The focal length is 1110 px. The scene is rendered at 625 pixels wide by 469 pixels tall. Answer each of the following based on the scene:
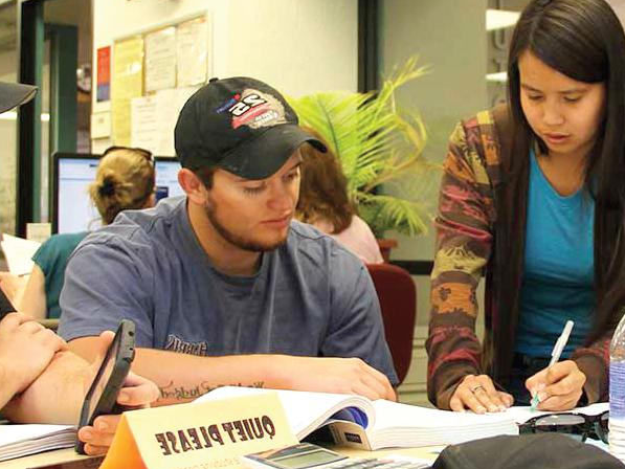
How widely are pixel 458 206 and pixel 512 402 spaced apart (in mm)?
411

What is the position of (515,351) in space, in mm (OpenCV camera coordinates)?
(356, 205, 1966)

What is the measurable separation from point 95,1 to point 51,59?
1.80 metres

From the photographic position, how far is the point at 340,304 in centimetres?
200

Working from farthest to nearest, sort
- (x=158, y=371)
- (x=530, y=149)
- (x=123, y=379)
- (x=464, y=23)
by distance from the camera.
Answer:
(x=464, y=23)
(x=530, y=149)
(x=158, y=371)
(x=123, y=379)

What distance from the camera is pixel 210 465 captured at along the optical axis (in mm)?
1040

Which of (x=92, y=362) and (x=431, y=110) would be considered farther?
(x=431, y=110)

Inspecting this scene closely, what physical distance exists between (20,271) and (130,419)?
10.1ft

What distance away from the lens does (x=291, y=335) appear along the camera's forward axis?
194 cm

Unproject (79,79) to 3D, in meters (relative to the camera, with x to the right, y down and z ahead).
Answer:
(-1.49, -0.99, 7.03)

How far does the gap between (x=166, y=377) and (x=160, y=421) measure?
663 mm

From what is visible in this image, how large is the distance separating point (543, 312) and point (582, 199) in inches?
8.2

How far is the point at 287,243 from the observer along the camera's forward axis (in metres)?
2.01

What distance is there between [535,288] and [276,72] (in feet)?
9.03

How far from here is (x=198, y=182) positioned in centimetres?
193

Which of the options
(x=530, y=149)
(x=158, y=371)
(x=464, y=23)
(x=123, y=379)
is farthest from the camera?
(x=464, y=23)

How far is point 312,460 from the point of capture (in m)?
1.06

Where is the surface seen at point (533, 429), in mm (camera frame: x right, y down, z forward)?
(265, 234, 1344)

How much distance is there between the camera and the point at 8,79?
695 centimetres

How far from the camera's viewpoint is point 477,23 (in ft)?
15.0

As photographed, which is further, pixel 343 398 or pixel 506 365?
pixel 506 365

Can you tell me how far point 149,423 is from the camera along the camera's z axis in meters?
1.02

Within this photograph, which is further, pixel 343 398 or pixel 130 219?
pixel 130 219
